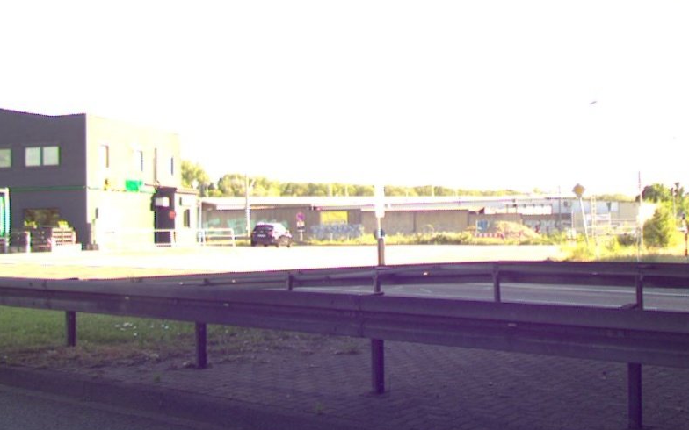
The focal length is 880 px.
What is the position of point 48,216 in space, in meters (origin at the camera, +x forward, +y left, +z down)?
(56.40, 18.88, 0.07)

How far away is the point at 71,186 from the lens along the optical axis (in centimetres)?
4829

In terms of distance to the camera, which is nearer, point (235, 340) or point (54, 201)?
point (235, 340)

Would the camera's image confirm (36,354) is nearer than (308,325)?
No

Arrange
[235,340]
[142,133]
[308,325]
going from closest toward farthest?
1. [308,325]
2. [235,340]
3. [142,133]

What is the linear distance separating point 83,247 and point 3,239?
4207 millimetres

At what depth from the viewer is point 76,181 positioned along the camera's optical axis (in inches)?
1897

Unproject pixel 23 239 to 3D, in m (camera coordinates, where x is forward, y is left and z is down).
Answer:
(49.32, 17.89, 1.29)

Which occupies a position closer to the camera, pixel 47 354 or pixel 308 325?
pixel 308 325

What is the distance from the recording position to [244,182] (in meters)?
78.4

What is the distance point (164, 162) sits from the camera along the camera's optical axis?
57.2 meters

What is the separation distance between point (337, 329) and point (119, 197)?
153ft

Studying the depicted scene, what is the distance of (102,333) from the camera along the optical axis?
1053cm

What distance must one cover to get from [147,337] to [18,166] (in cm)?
4281

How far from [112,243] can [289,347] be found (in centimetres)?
4311

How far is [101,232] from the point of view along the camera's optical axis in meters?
48.2

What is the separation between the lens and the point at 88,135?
4837 cm

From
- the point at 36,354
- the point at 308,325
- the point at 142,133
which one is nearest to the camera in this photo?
the point at 308,325

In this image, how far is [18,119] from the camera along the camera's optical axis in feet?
162

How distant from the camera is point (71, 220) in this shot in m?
48.2

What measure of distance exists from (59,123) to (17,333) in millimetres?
40357

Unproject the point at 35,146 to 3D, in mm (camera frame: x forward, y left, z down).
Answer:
(49062, 17183, -3737)

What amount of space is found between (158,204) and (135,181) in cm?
221
